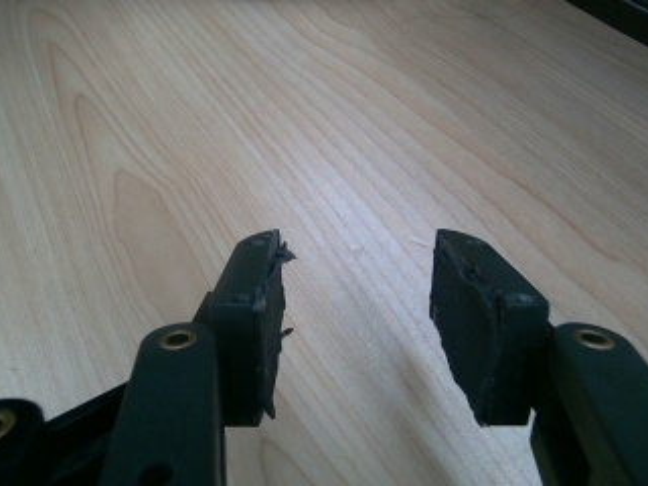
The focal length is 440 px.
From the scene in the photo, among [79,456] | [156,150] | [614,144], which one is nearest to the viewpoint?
[79,456]

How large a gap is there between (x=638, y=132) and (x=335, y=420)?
0.517 feet

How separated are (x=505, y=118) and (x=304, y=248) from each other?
0.324 feet

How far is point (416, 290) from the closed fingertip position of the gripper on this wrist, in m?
0.05

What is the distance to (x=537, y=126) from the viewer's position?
177 millimetres

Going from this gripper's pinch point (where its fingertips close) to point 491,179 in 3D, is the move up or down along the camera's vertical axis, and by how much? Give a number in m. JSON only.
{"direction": "up", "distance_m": 0.031}

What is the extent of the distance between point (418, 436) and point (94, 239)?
0.14 metres

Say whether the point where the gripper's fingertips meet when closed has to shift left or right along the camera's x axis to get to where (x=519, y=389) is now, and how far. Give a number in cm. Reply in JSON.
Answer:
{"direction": "right", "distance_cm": 2.5}

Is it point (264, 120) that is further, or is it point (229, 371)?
point (264, 120)

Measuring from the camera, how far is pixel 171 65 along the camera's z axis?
21.9cm

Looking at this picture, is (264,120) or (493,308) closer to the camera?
(493,308)

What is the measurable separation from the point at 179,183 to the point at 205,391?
0.462 ft

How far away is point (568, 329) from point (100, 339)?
148 mm

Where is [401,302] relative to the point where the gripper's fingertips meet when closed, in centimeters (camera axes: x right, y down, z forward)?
(1.8, 1.4, 3.7)

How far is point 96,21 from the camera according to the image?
0.24 meters

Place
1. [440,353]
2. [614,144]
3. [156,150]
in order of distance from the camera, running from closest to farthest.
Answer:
1. [440,353]
2. [614,144]
3. [156,150]

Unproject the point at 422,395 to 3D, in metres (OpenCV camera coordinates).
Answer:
(0.030, 0.047, 0.135)

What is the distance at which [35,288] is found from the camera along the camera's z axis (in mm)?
169

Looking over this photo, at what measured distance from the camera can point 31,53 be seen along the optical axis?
236mm

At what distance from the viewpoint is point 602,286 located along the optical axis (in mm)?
144

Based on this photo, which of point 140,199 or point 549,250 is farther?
point 140,199

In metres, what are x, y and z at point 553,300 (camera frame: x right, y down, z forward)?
(0.075, 0.019, 0.144)

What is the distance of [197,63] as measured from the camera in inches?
8.55

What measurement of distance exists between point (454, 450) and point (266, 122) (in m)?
0.15

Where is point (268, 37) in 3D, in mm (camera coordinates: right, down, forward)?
(-28, -103, 220)

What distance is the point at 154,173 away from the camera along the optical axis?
18.8 centimetres

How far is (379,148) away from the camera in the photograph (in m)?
0.18
